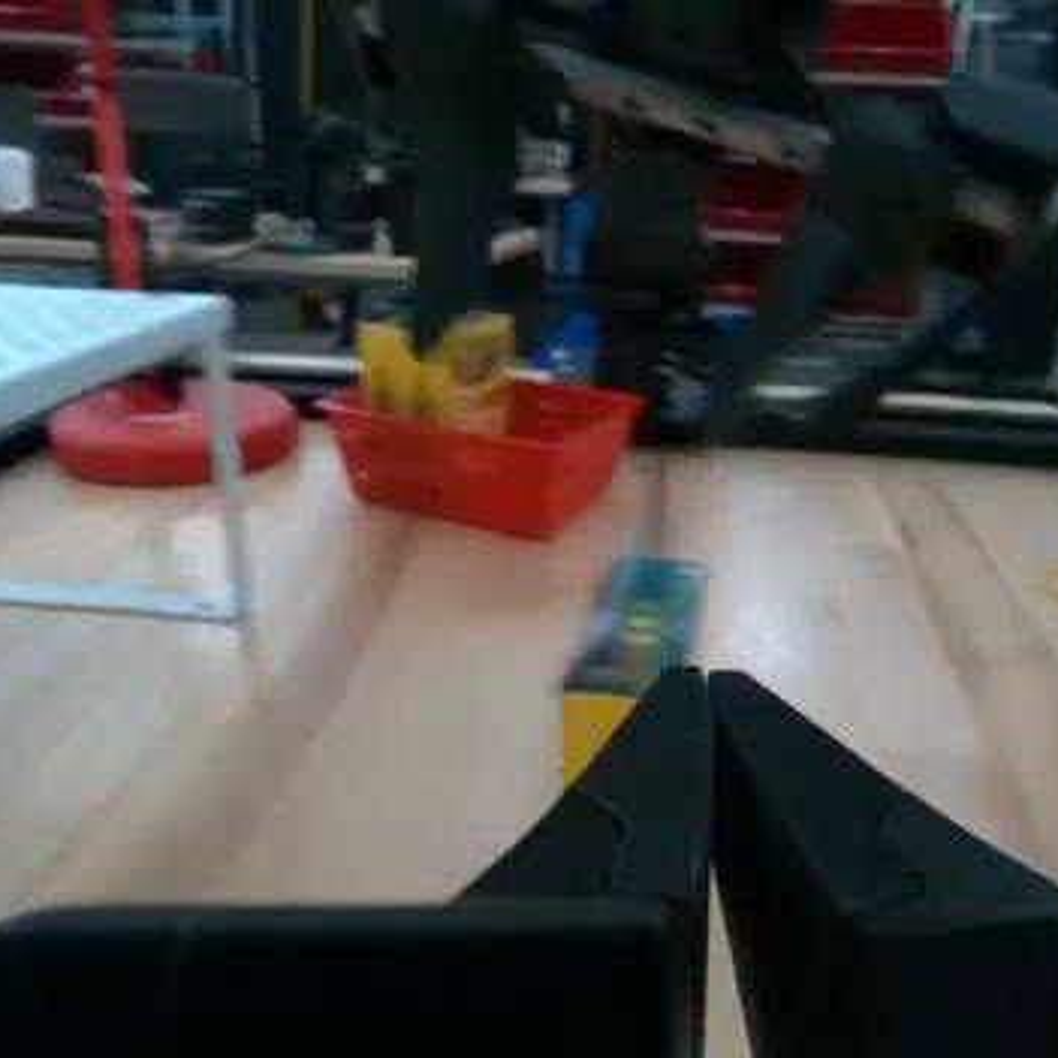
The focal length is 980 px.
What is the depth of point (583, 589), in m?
0.471
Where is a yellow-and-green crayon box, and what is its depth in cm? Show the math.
Pixel: (447, 387)
Opposite edges: (363, 373), (510, 373)
Size in the image = 510 − 363 = 147 px
Real size ≈ 8.3 cm
Distance = focal length × real size / size in the image = 980 × 8.3 / 147 = 55.3 cm
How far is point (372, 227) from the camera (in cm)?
199.2
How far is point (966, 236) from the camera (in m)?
0.235
